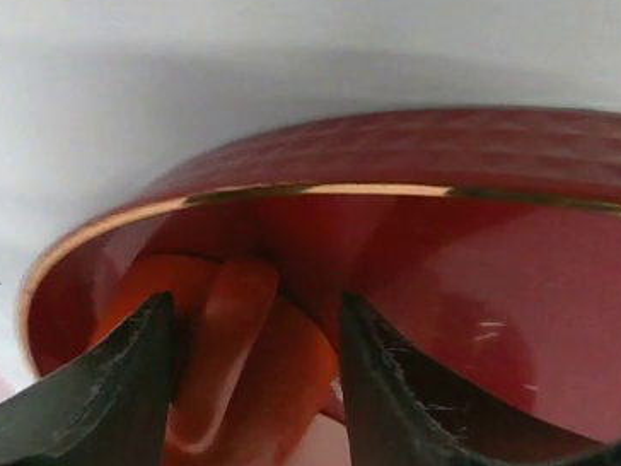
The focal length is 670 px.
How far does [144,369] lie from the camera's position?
104 millimetres

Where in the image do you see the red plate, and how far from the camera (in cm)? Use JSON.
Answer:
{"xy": [483, 161], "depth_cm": 8.7}

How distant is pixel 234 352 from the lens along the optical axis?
14.2 centimetres

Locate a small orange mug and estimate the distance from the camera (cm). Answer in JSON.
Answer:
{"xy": [236, 393], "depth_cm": 14.7}

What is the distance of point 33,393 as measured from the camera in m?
0.089

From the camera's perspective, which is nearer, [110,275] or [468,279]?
[468,279]

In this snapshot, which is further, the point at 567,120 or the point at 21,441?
the point at 567,120

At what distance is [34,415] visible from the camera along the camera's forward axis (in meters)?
0.079

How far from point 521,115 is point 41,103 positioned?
10.1 cm

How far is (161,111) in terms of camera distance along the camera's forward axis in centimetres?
13.2

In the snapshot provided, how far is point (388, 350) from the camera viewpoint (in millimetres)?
107

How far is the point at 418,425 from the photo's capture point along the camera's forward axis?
7.7 cm

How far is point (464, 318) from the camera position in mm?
144

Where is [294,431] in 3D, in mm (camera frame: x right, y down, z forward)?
(-4, 46, 156)

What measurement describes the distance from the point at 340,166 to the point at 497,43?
0.028 metres

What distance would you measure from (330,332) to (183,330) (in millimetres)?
39

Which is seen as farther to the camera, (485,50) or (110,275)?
(110,275)

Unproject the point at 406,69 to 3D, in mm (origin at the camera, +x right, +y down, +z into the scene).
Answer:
(15, -25, 104)

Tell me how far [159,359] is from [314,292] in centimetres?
4.9
